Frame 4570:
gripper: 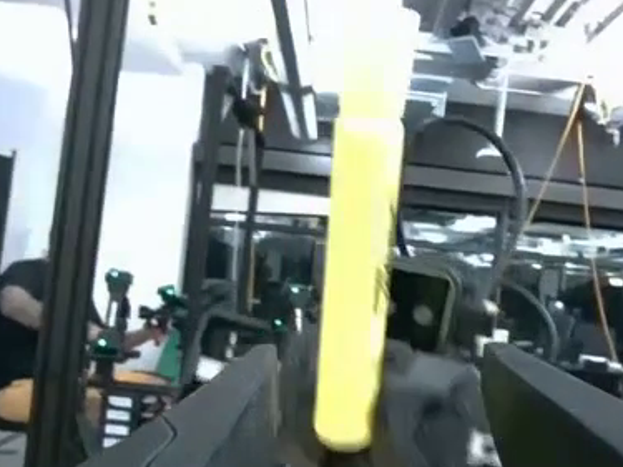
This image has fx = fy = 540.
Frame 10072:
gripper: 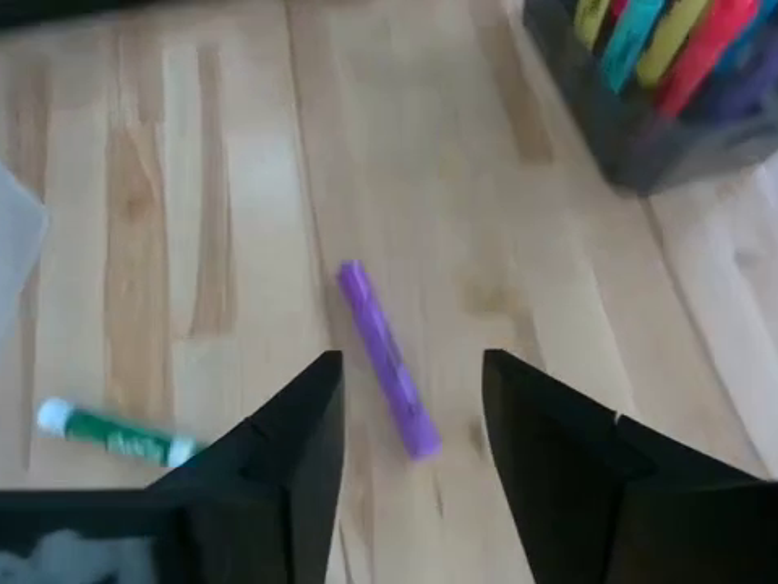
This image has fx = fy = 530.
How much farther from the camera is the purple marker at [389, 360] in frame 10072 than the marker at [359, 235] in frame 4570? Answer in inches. 6.7 inches.
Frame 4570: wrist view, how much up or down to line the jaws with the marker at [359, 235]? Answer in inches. 0.7 inches up.
